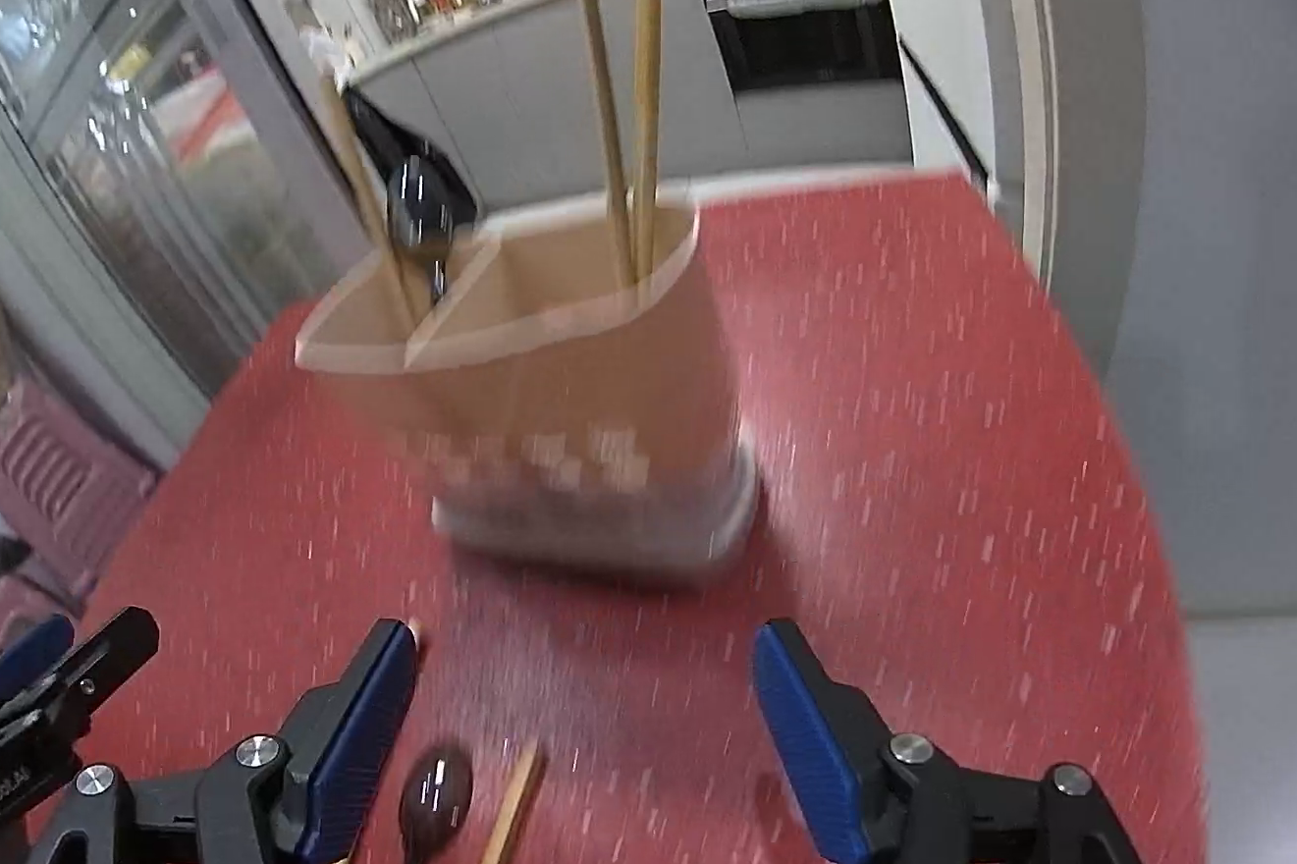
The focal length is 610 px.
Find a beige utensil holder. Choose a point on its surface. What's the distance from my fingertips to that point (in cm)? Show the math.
Where the fingertips would meet: at (588, 643), depth ≈ 12.9 cm
Beige utensil holder: at (567, 410), depth ≈ 18.3 cm
Ahead = object depth − fingertip depth = 18.3 − 12.9 = 5.4 cm
Right of the fingertips ≈ -0.6 cm
Down from the fingertips ≈ -5.6 cm
Total distance = √(ahead² + right² + down²) = √(5.4² + (-0.6)² + (-5.6)²) = 7.8 cm
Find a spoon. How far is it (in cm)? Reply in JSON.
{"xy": [420, 215], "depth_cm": 23.4}
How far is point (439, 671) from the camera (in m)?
0.260
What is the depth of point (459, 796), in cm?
21.3
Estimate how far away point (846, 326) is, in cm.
31.5
